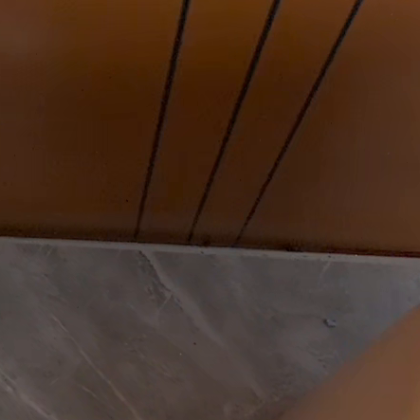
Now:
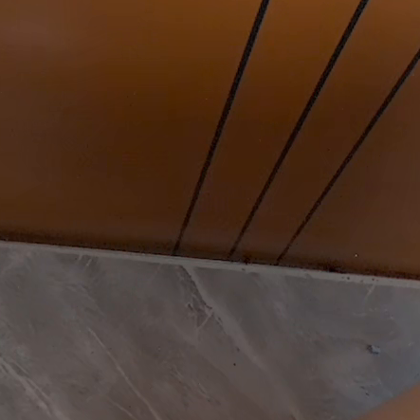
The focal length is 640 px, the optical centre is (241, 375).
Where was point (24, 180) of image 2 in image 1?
out of view
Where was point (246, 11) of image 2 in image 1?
[172, 2]
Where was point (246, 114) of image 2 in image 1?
[186, 100]
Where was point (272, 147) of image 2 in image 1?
[215, 131]
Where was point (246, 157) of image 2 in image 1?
[191, 143]
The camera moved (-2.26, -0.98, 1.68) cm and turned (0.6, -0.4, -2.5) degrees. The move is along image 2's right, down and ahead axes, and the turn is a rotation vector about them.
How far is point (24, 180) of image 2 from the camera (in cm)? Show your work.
Same point in image 1: out of view, so can't triangulate
Estimated depth ≈ 34.4 cm
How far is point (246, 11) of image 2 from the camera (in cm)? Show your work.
Same point in image 1: (172, 2)
Lens distortion: small, but non-square pixels can throw off triangulation
Estimated depth ≈ 25.2 cm
